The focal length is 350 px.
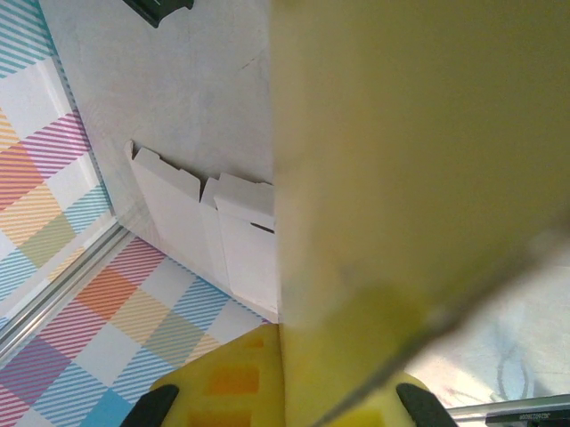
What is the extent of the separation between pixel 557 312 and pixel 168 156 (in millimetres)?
447

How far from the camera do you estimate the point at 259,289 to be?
0.53 metres

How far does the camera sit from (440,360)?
46.8 cm

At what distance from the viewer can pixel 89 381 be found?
2.081 feet

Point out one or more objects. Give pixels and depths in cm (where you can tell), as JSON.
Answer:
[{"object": "paper box", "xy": [392, 160]}, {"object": "flat box blank", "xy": [241, 241], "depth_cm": 44.7}]

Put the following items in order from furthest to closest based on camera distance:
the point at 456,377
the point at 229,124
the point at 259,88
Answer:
the point at 456,377 → the point at 229,124 → the point at 259,88

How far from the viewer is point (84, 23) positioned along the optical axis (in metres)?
0.35

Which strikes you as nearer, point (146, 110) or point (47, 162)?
point (146, 110)

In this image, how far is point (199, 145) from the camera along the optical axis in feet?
1.32

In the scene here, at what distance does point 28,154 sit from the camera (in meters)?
0.48

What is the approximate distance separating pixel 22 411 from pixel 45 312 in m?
0.17

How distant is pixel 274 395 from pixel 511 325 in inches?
14.96

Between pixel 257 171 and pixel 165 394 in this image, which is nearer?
pixel 165 394

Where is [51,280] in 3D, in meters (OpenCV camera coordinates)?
(-0.451, 0.129, 0.680)

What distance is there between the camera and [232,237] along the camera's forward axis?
45.2 cm

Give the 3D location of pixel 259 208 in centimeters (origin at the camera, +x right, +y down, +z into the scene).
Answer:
(-2.3, -0.7, 38.3)

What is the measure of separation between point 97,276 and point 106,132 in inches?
14.77

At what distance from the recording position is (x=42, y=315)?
2.178 ft
